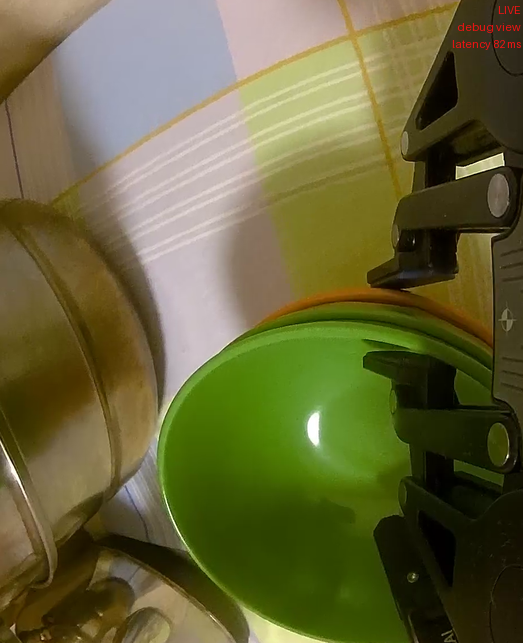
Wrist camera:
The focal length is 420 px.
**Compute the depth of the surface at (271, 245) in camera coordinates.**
~244 mm

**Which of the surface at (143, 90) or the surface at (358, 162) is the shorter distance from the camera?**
the surface at (358, 162)

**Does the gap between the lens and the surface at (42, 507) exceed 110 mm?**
yep

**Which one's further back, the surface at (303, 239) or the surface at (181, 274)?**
the surface at (181, 274)

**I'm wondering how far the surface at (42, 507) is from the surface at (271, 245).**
~198 mm

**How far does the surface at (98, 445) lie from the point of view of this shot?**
~234 mm

